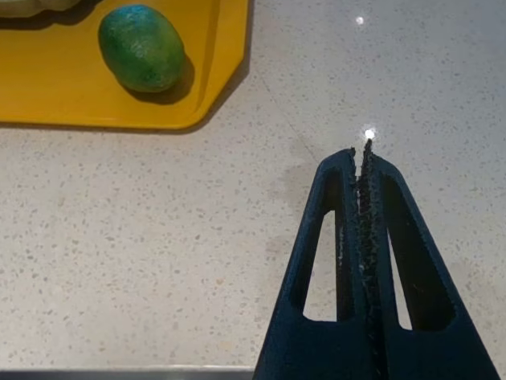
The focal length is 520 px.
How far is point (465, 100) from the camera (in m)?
0.446
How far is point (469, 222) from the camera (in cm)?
38.5
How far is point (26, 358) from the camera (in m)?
0.326
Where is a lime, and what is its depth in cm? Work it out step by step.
Position in the image: (137, 35)
Edges: (121, 7), (163, 90)
Apparent size = √((163 - 121)² + (90 - 7)²) = 93 px
Physical size ≈ 7.0 cm
Distance from the camera = focal length · physical size / apparent size = 520 · 7.0 / 93 = 39.1 cm
